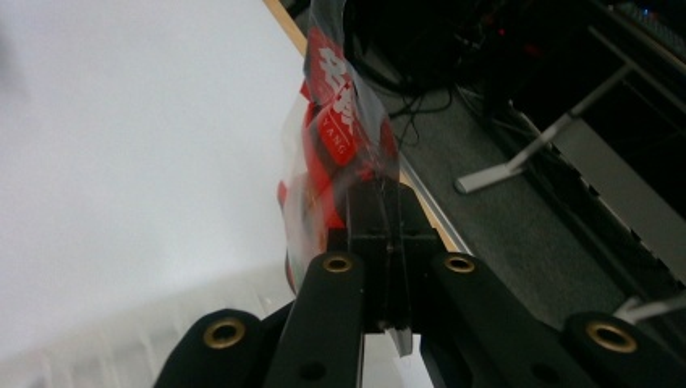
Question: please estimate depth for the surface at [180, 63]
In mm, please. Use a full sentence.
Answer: The surface at [180, 63] has a depth from the camera of 467 mm.

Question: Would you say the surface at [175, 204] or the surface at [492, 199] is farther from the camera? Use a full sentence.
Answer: Between the surface at [175, 204] and the surface at [492, 199], the greater distance from the camera belongs to the surface at [492, 199].

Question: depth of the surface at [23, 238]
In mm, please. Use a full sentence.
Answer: The camera depth at the surface at [23, 238] is 295 mm.

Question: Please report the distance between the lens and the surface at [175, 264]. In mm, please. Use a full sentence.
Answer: The camera sees the surface at [175, 264] at a depth of 325 mm.

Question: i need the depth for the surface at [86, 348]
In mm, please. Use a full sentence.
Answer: From the lens, the surface at [86, 348] is about 268 mm away.

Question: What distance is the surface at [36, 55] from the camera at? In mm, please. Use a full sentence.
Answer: The estimated depth of the surface at [36, 55] from the camera is 397 mm.

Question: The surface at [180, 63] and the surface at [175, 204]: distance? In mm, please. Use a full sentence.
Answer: The distance of the surface at [180, 63] from the surface at [175, 204] is about 220 mm.

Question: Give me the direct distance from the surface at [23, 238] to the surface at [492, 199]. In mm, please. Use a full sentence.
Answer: In the real scene, the surface at [23, 238] and the surface at [492, 199] are separated by 1616 mm, point to point.

